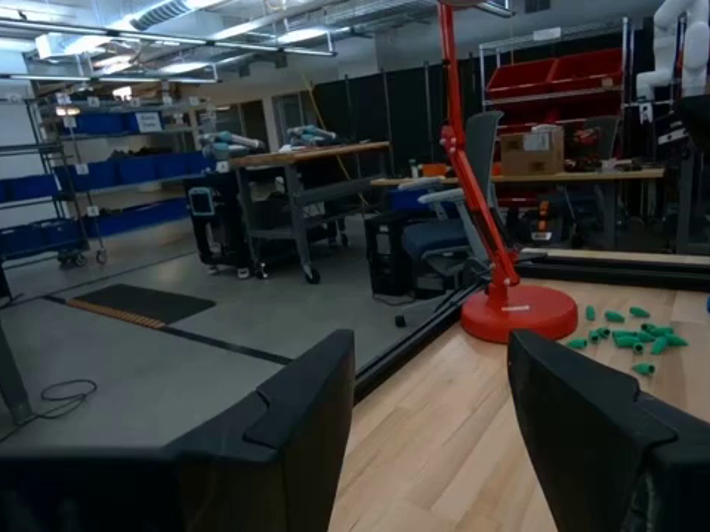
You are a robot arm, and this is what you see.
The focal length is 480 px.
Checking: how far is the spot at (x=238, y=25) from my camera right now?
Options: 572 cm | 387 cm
572 cm
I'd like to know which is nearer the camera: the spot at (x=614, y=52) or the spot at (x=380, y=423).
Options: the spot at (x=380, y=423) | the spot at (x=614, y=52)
the spot at (x=380, y=423)
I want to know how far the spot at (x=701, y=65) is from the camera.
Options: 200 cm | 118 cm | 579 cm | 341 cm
200 cm
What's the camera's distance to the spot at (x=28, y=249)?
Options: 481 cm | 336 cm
481 cm
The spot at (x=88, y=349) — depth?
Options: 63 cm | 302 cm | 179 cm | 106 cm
302 cm
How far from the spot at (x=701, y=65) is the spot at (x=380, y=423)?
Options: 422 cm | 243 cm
243 cm
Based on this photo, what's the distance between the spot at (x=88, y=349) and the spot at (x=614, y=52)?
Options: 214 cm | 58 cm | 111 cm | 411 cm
411 cm
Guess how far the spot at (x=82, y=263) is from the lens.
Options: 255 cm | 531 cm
531 cm
